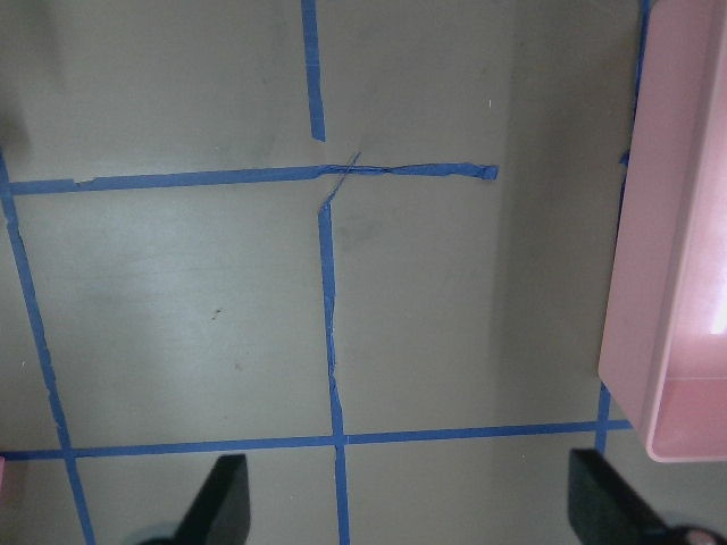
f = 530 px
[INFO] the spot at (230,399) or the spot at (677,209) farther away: the spot at (230,399)
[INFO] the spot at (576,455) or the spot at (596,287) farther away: the spot at (596,287)
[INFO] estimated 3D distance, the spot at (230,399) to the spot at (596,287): 33 cm
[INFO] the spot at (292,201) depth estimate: 41 cm
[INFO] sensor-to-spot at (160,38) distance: 37 cm
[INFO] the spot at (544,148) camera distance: 40 cm
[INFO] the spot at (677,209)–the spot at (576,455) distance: 25 cm
